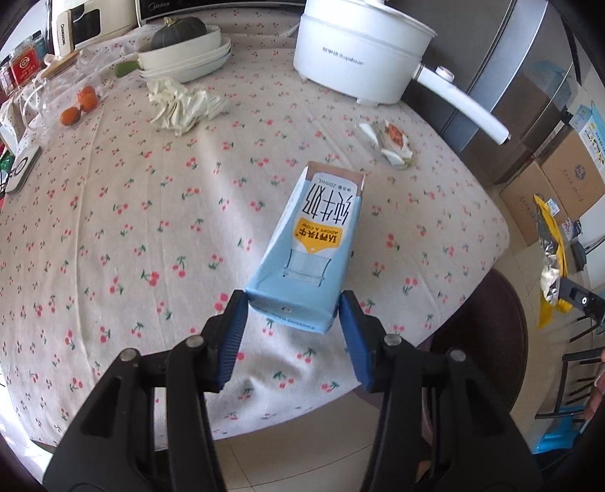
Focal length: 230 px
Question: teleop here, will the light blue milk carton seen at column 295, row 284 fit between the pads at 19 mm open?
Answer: No.

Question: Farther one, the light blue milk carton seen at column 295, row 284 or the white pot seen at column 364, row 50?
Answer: The white pot.

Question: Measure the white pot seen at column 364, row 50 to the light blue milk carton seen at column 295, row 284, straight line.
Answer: About 329 mm.

